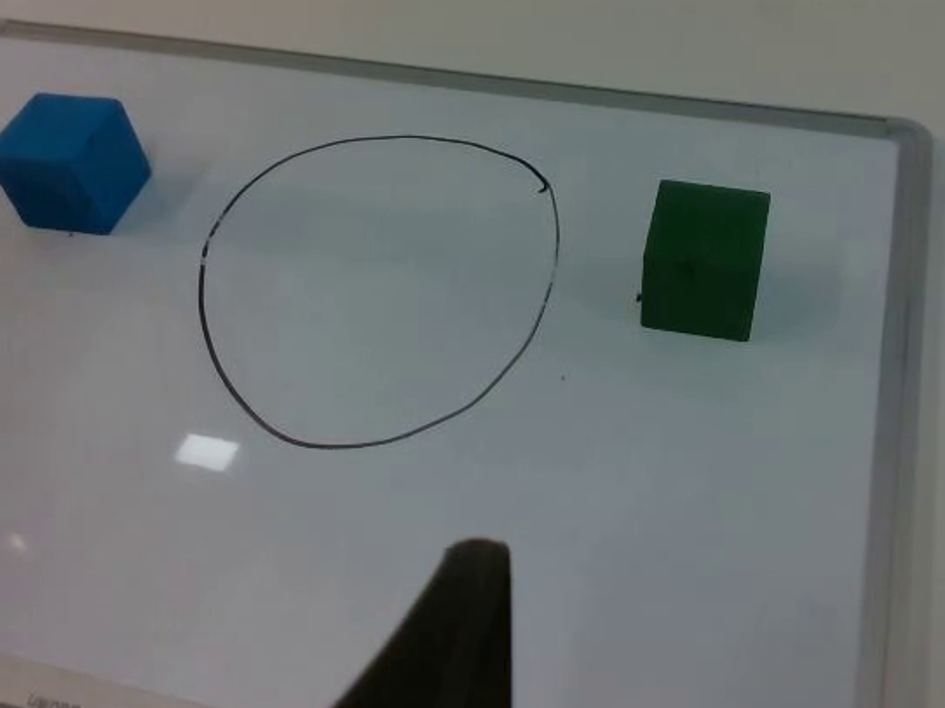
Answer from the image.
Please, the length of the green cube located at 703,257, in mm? Looks like 66mm.
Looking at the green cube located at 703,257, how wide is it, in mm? Looks like 47mm.
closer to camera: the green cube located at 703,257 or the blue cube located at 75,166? Looks like the green cube.
